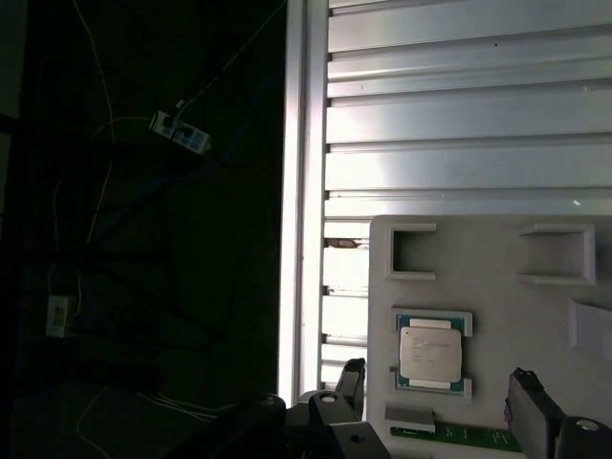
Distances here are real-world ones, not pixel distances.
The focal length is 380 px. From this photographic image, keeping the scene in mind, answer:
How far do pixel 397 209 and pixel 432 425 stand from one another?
15.7 cm

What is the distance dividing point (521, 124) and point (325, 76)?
15.6 centimetres

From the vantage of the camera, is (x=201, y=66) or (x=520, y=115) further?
(x=201, y=66)

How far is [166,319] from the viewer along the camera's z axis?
1180 millimetres

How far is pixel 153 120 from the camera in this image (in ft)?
4.041

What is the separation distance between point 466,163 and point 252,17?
109.9cm

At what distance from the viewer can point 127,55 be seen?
4.153ft

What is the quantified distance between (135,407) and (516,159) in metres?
1.287

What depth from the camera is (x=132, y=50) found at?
1262mm

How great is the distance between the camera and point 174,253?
1.186m

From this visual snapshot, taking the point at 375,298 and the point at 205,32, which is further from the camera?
the point at 205,32

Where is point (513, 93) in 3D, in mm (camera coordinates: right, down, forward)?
(156, -107, 279)

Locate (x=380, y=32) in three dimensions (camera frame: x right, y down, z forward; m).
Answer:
(0.062, -0.166, 0.306)

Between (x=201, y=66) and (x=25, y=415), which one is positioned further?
(x=25, y=415)

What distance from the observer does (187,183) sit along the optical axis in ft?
3.897

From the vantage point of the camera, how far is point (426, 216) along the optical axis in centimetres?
28.9

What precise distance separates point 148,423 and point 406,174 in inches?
47.90

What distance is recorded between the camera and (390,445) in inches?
11.09

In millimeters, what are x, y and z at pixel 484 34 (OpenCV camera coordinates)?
(137, -154, 285)

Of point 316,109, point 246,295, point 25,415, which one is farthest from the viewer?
point 25,415

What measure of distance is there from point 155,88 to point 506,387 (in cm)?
129.5

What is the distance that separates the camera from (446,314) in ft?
0.900

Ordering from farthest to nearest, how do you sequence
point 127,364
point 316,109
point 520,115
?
point 127,364 → point 316,109 → point 520,115
